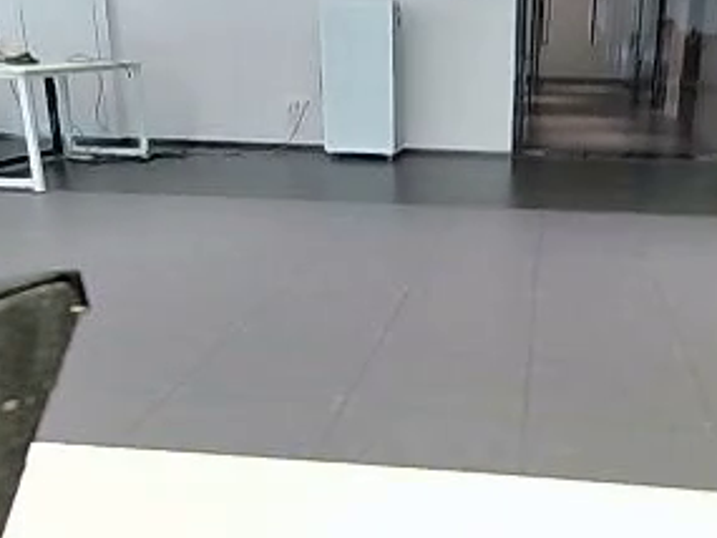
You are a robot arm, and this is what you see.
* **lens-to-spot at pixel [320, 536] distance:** 431mm
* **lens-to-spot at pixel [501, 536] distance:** 415mm
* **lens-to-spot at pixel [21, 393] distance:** 92mm
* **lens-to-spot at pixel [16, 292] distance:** 93mm
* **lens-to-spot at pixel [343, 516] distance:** 447mm
